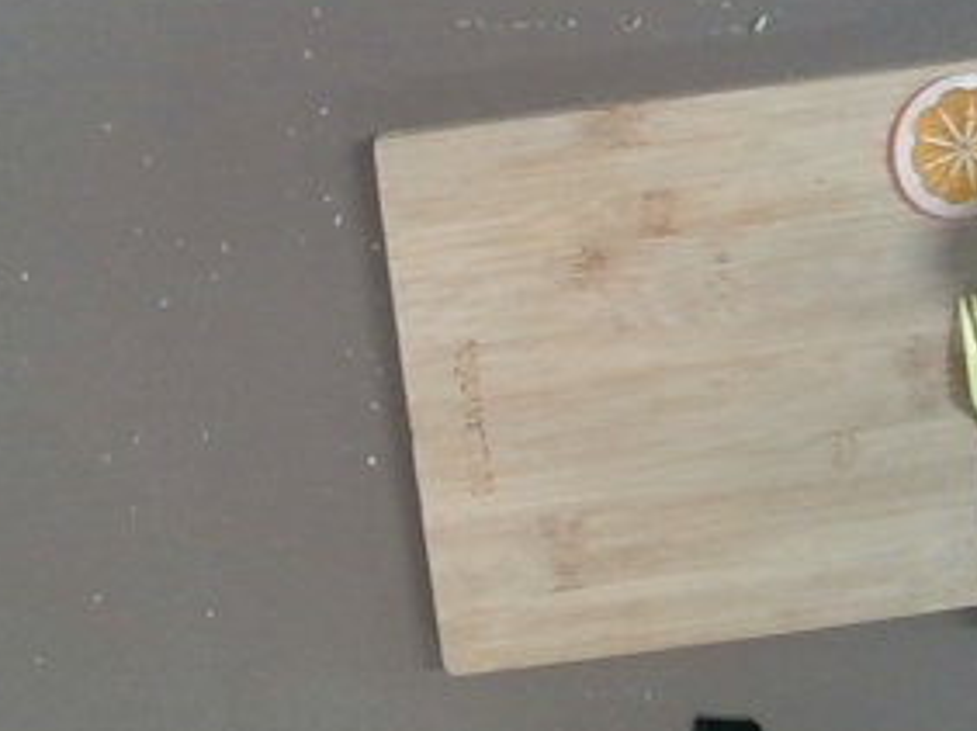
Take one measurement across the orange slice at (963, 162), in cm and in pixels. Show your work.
Actual span: about 5.7 cm
Opposite edges: (963, 74), (963, 216)
Span in the image = 216 - 74 = 142 px
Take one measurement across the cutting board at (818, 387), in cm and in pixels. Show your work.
Actual span: about 23.7 cm
Opposite edges: (780, 83), (849, 623)
Span in the image = sqrt((849 - 780)^2 + (623 - 83)^2) = 544 px
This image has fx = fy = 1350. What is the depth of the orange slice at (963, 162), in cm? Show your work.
Distance = focal length * actual span / span in the image = 1350 * 5.7 / 142 = 54.2 cm
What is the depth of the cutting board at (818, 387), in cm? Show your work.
Distance = focal length * actual span / span in the image = 1350 * 23.7 / 544 = 58.8 cm
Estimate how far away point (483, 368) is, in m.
0.551
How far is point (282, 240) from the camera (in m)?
0.552
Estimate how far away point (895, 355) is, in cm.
55.4
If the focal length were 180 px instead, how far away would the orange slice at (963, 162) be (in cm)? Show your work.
Distance = focal length * actual span / span in the image = 180 * 5.7 / 142 = 7.2 cm
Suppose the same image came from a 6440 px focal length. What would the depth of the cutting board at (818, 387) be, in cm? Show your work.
Distance = focal length * actual span / span in the image = 6440 * 23.7 / 544 = 280.6 cm
